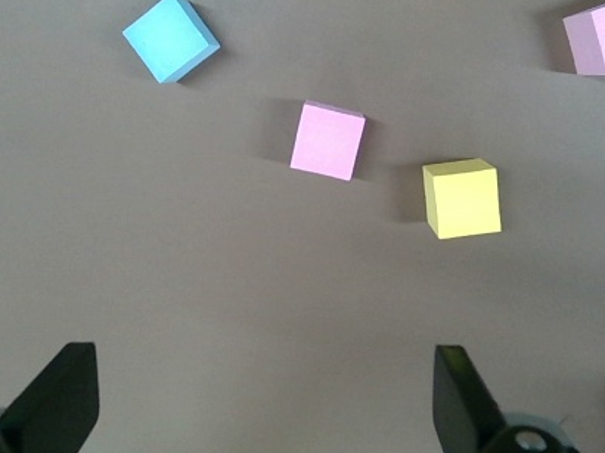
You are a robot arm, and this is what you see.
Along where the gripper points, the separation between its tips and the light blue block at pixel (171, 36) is 382 millimetres.
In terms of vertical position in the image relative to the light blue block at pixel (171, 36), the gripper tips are further down.
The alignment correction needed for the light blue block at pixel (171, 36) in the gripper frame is 111 millimetres left and 146 millimetres up.
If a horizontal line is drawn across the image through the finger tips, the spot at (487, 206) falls above it.
